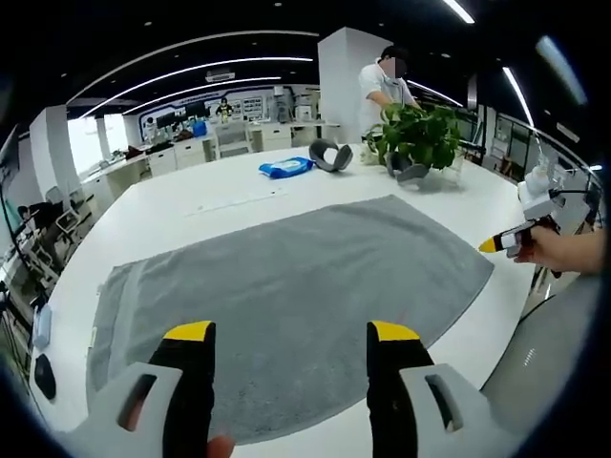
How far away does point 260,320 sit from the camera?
8.83 inches

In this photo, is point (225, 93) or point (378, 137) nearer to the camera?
point (378, 137)

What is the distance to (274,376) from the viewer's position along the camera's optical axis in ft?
0.541

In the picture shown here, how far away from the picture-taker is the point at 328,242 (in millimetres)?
347

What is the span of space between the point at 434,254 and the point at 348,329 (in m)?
0.224

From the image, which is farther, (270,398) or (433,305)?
(433,305)

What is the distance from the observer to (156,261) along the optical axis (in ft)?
1.028

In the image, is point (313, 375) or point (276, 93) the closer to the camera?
point (313, 375)

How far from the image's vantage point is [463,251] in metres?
0.302

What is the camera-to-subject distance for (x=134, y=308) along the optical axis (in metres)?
0.221

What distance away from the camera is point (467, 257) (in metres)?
0.287

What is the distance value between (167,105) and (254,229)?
6.834 m

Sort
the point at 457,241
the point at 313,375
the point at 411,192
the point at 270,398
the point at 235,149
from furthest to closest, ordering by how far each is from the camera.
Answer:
the point at 235,149 > the point at 411,192 > the point at 457,241 > the point at 313,375 > the point at 270,398

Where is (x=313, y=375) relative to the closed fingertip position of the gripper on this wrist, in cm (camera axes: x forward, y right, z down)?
(4.1, 1.8, 9.3)

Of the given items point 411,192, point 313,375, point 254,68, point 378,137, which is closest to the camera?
point 313,375

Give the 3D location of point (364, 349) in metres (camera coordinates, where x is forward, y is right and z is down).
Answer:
(0.185, 0.072, 0.128)

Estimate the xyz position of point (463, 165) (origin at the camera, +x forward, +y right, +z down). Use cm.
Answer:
(94.4, 109.0, -44.1)

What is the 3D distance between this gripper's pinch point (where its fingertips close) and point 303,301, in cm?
12.9

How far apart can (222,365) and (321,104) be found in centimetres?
420.0

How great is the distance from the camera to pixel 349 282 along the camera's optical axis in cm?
26.9

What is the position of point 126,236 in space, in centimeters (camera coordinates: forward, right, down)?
(39.6, -46.1, 1.0)

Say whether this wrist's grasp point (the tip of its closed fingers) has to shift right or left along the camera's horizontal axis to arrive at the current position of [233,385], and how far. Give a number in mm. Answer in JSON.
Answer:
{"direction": "left", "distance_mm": 63}

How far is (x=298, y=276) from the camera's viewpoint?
0.285 m

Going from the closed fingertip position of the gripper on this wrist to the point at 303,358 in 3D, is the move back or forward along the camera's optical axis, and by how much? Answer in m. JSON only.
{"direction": "forward", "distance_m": 0.058}

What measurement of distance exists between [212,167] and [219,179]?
0.222 m

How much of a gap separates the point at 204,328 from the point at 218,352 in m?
0.128

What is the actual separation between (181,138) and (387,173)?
347.9 centimetres
